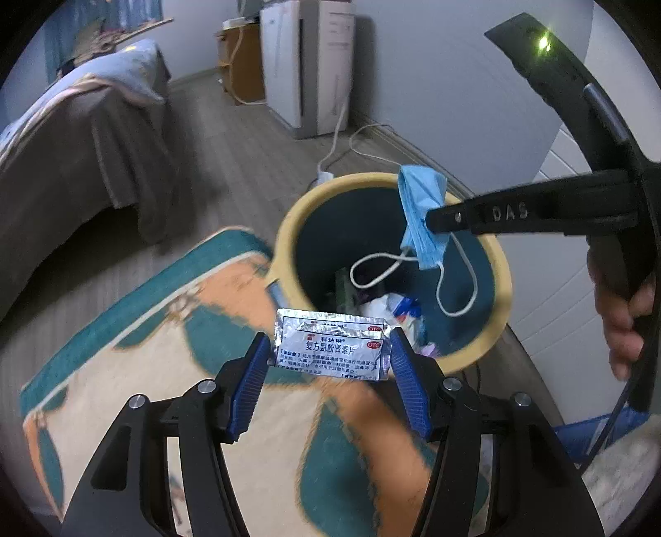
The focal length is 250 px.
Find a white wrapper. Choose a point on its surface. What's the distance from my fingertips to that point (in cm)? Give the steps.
Where the fingertips would meet: at (330, 339), depth ≈ 13.1 cm
White wrapper: at (338, 345), depth ≈ 11.4 cm
Forward = object depth - fingertip depth = 11.4 - 13.1 = -1.7 cm
Right of the fingertips ≈ 0.4 cm
Down from the fingertips ≈ -0.1 cm
Distance = √(forward² + right² + down²) = √((-1.7)² + 0.4² + (-0.1)²) = 1.7 cm
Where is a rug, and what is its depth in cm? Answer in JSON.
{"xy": [324, 459], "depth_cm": 16.0}
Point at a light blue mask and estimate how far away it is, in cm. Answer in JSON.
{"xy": [421, 185], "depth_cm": 18.0}
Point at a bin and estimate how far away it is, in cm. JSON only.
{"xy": [352, 217], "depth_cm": 33.8}
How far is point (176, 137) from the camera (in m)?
0.947
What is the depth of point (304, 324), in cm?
12.0
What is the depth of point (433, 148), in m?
0.672
